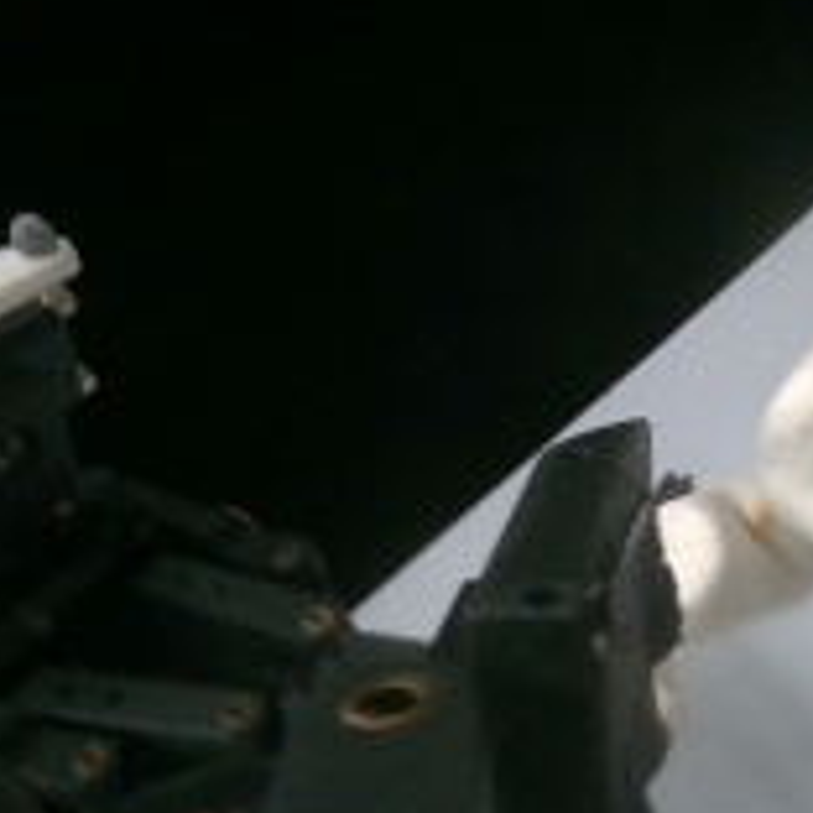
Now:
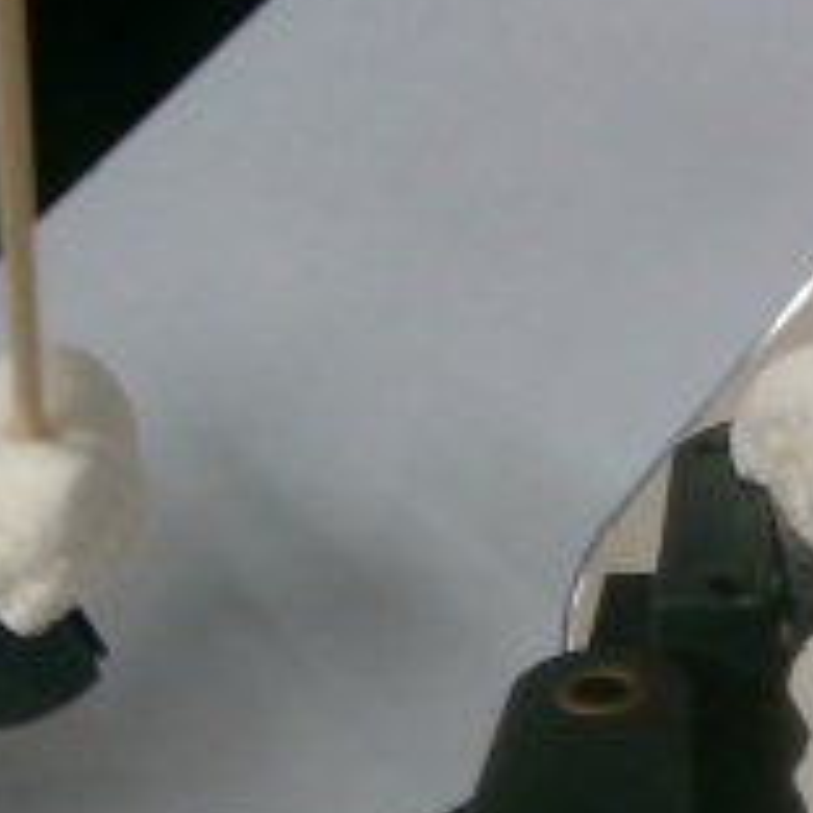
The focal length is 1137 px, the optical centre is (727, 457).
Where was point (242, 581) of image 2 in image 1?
[743, 747]
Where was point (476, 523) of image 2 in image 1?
out of view
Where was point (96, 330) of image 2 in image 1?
hidden
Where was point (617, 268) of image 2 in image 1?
out of view
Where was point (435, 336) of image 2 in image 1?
out of view
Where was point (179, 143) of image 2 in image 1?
[683, 383]
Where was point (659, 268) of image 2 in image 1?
out of view
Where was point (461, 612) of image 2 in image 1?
out of view
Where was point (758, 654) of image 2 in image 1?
on the gripper
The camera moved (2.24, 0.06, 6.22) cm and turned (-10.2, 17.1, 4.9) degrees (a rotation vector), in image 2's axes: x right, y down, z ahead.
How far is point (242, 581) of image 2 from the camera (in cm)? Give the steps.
Same point in image 1: (743, 747)
Lens distortion: small
Without the rotation = (743, 747) rotated by (10.2, -17.1, -4.9) degrees = (416, 557)
Shift in x = 416 − 242 = 174 px
Pixels from centre = 416 − 727 = -311 px
Depth = (focal length × move right − pixels from centre × move ahead) ÷ shift = (1137 × 2.24 − (-311) × 6.22) ÷ 174 = (2546.88 − (-1934.42)) ÷ 174 = 4481.3 ÷ 174 = 25.8 cm
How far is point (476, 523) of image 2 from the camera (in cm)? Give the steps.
Same point in image 1: out of view, so can't triangulate
Depth by eye ≈ 23.2 cm
